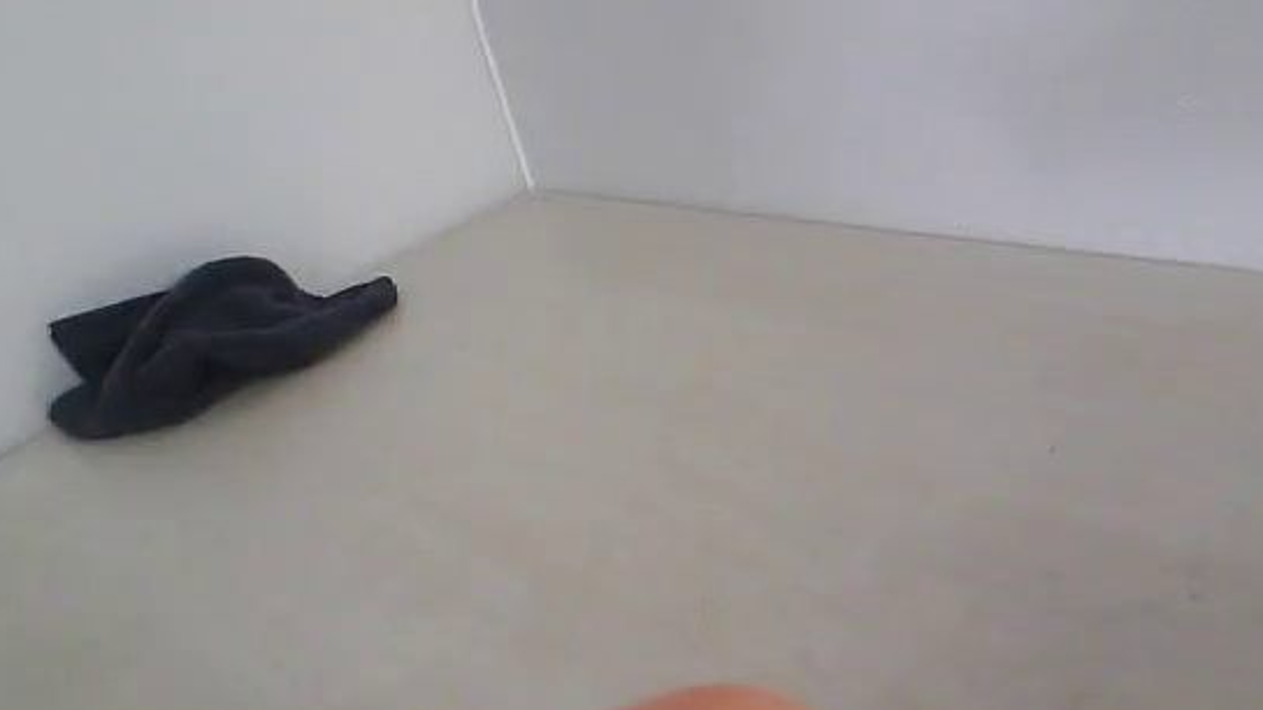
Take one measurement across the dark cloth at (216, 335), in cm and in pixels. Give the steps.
Real size: about 7.9 cm
Endpoints: (191, 271), (237, 390)
Size in the image = sqrt((237 - 191)^2 + (390 - 271)^2) = 128 px
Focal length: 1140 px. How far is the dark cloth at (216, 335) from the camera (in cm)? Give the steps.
Distance from the camera = focal length * real size / size in the image = 1140 * 7.9 / 128 = 70.4 cm
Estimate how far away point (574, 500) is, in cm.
49.3
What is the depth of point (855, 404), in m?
0.498
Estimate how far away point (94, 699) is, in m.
0.460
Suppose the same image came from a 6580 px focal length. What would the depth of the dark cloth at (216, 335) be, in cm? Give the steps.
Distance from the camera = focal length * real size / size in the image = 6580 * 7.9 / 128 = 406.1 cm
